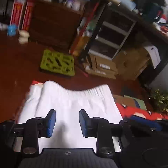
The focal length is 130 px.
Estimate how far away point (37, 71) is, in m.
1.07
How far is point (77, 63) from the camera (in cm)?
132.7
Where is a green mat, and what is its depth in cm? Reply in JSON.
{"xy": [58, 63], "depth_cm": 113.4}
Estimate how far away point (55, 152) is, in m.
0.06
